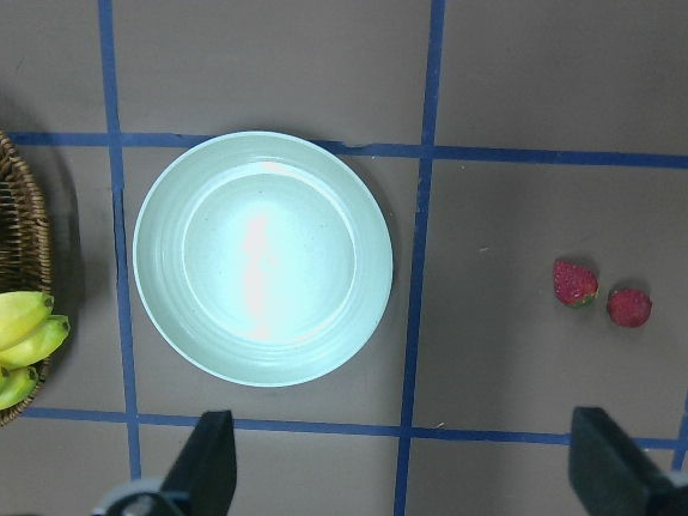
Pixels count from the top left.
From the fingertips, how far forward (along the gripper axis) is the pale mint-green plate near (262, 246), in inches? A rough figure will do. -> 11 in
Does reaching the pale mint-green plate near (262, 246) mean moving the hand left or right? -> Left
